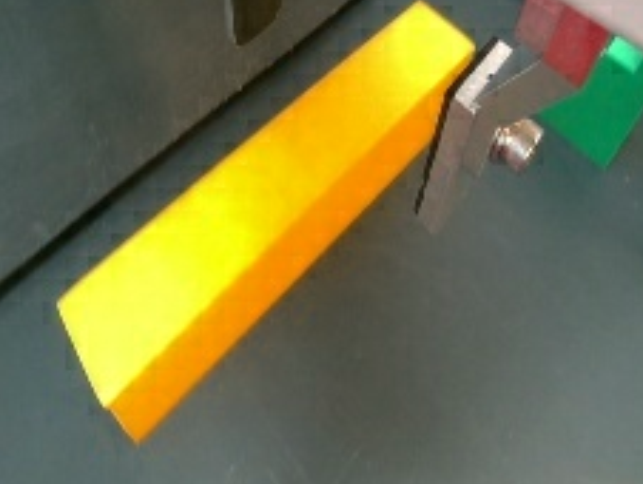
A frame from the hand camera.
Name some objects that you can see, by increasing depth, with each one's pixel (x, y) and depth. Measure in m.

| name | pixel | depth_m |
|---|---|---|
| red block | [578, 41] | 0.090 |
| yellow rectangular block | [163, 308] | 0.156 |

